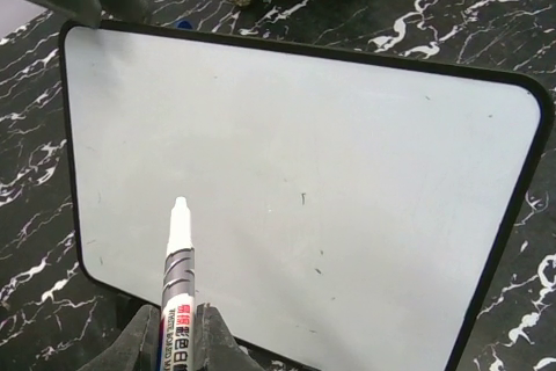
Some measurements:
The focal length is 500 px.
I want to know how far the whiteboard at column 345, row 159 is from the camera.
Approximately 11 inches
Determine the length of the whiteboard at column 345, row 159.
Approximately 12 inches
